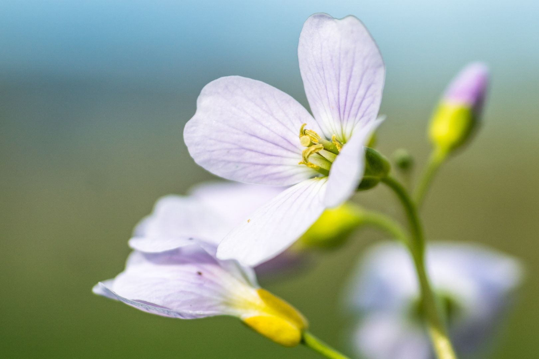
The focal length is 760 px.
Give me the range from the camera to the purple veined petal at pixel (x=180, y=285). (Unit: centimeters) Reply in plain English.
The depth of the purple veined petal at pixel (x=180, y=285) is 5.2 centimeters.
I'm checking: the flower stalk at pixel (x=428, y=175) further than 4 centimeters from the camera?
yep
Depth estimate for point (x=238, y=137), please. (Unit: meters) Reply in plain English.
From the viewpoint of this photo, point (x=238, y=137) is 0.053 meters away.
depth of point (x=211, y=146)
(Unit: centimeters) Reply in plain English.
The camera is separated from point (x=211, y=146) by 5.3 centimeters.
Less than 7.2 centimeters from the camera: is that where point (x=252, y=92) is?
yep
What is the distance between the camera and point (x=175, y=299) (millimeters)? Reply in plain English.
Point (x=175, y=299) is at a depth of 51 millimeters.
